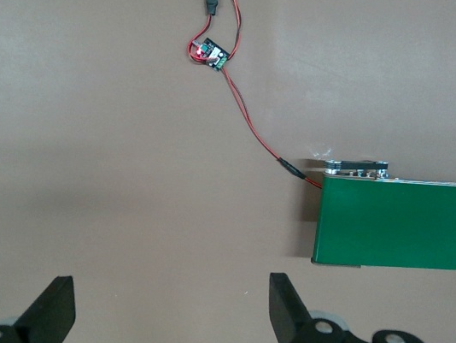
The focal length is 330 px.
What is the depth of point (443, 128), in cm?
59.5
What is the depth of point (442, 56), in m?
0.573
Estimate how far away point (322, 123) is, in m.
0.590
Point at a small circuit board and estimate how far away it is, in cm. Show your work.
Position in the image: (212, 50)
Endpoints: (201, 46), (224, 63)
Span in the image = √((224 - 201)² + (63 - 46)²) = 29 px
True span ≈ 4.8 cm
Distance from the camera = focal length × true span / span in the image = 330 × 4.8 / 29 = 54.6 cm
